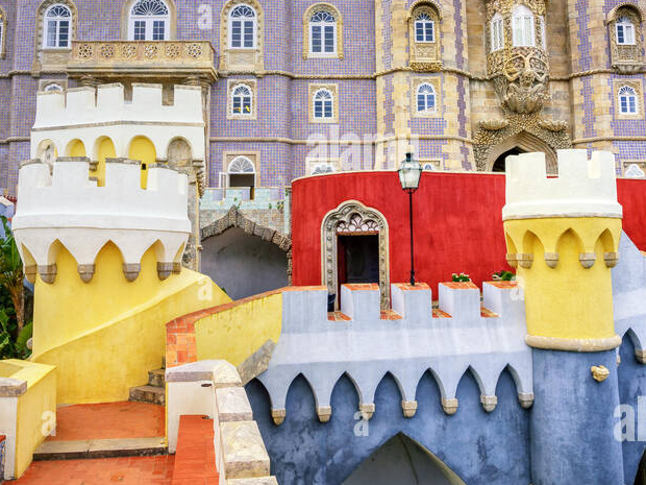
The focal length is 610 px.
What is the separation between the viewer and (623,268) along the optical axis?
954 centimetres

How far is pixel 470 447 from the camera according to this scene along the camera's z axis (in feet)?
30.0

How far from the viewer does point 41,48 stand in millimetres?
26844

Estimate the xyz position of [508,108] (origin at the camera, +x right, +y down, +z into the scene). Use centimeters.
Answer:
(836, -600, 2645)

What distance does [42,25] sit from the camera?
26836 millimetres

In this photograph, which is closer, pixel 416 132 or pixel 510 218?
pixel 510 218

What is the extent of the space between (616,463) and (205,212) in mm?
14744

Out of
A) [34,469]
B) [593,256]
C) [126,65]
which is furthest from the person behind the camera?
[126,65]

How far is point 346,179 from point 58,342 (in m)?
7.91

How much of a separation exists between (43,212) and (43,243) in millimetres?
428

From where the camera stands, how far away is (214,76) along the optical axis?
25612 millimetres

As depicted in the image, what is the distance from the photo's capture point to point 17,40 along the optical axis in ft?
87.5

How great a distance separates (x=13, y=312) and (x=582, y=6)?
24997mm

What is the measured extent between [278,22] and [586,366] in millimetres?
21835

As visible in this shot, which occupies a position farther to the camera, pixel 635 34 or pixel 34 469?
pixel 635 34

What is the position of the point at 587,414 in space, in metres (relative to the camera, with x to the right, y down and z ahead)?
(3.77, 2.43, 8.62)

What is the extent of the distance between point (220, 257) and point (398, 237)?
10.2 meters

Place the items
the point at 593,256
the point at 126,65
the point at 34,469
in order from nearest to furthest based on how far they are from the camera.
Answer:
the point at 34,469, the point at 593,256, the point at 126,65

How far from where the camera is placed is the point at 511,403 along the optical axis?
30.4ft

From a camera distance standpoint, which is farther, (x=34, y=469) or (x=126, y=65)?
(x=126, y=65)

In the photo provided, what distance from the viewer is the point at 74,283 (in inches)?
345

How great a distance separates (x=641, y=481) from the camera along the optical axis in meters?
14.1

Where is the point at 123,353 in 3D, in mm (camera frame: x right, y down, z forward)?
(-2718, 1493, 8740)
